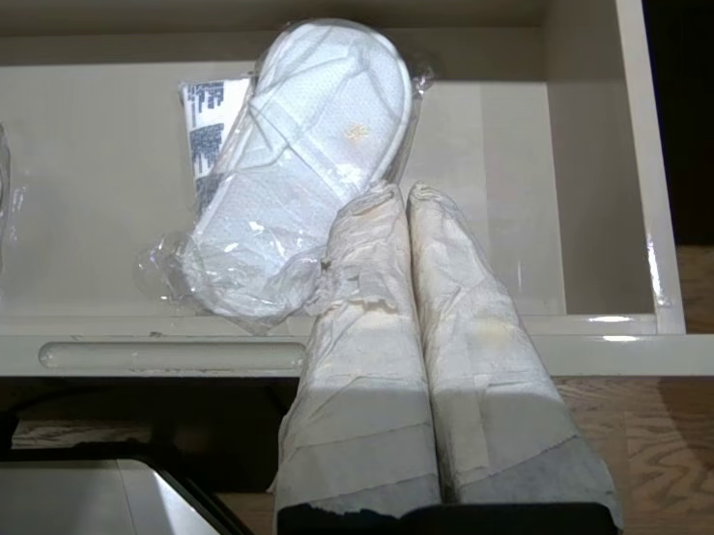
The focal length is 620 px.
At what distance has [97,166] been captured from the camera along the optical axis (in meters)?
0.524

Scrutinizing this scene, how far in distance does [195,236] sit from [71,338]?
10.9 centimetres

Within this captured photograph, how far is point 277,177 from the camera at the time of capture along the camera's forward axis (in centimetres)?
42.6

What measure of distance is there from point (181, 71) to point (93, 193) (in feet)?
0.428

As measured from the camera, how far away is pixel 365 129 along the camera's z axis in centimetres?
45.3

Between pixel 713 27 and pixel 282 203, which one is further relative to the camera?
pixel 713 27

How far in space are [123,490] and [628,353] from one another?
48.4 cm

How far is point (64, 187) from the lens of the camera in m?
0.520

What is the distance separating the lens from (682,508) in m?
0.811

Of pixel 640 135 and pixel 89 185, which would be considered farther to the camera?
pixel 89 185

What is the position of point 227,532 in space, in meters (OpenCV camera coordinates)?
(-0.124, 0.254, 0.604)

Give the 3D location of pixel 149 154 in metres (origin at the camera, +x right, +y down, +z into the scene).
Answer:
(-0.177, -0.096, 0.525)

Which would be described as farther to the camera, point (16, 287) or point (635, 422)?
point (635, 422)

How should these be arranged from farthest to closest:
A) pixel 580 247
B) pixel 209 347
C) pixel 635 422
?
pixel 635 422
pixel 580 247
pixel 209 347

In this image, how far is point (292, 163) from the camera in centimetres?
43.2

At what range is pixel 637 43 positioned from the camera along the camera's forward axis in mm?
370

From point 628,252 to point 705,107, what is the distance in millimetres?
710

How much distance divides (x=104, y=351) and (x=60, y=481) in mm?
354

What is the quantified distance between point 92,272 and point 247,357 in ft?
0.804

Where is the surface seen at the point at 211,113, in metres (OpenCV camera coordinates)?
(-0.116, -0.123, 0.492)

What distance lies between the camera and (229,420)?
2.767 feet

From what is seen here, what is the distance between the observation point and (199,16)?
20.46 inches

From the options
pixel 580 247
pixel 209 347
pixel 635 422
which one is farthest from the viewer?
pixel 635 422
